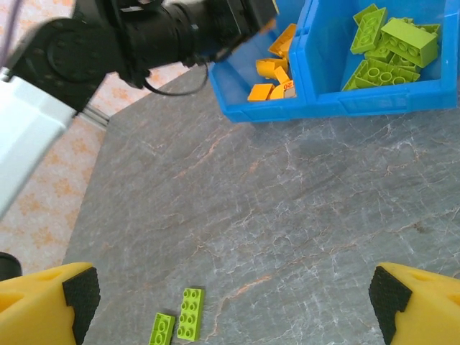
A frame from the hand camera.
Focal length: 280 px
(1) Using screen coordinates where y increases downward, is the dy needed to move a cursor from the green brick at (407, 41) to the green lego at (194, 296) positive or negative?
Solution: Positive
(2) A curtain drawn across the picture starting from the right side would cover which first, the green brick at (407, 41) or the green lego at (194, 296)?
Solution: The green brick
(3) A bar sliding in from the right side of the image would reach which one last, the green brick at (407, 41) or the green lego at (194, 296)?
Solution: The green lego
